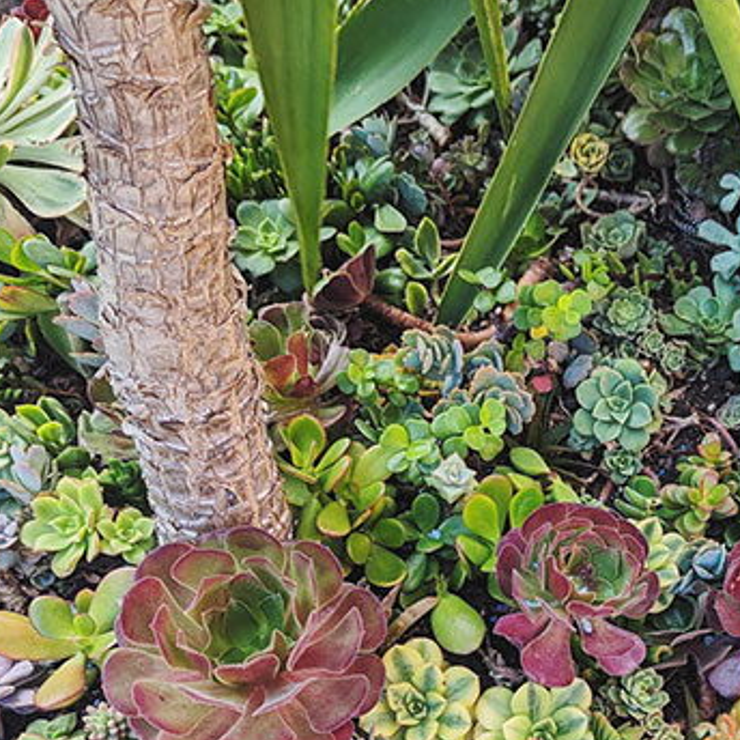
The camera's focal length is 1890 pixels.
Which is farther out, the spot at pixel (568, 588) or the spot at pixel (368, 289)? Format: JSON -> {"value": "spot at pixel (368, 289)"}
Which of the green echeveria rosette located at (246, 657) and the spot at pixel (644, 63) is the camera farther from? Format: JSON -> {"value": "spot at pixel (644, 63)"}
Quick one: depth of the spot at pixel (233, 530)? In m, please. Format: JSON -> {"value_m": 1.156}
Taking depth into account, what's the distance between the spot at pixel (233, 530) and the green echeveria rosette located at (246, 657)? In m, please. Format: JSON -> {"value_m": 0.079}
